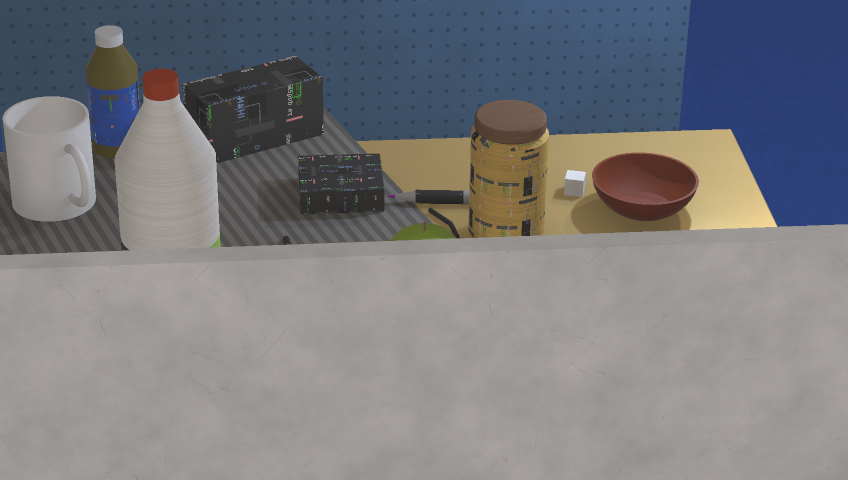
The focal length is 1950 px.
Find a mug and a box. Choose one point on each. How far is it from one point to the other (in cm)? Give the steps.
Mug: at (49, 158), depth ~ 202.1 cm
Box: at (257, 107), depth ~ 216.7 cm
Difference in the image plane ~ 21.3 cm
Depth difference = 216.7 - 202.1 = 14.6 cm
Straight-line distance = sqrt(difference in the image plane**2 + depth difference**2) = sqrt(21.3**2 + 14.6**2) = 25.8 cm
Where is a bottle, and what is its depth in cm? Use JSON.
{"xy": [111, 91], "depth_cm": 213.6}
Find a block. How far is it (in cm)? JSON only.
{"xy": [574, 183], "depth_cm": 211.2}
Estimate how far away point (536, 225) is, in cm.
200.7
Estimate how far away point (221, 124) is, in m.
2.151
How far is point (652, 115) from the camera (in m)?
2.571
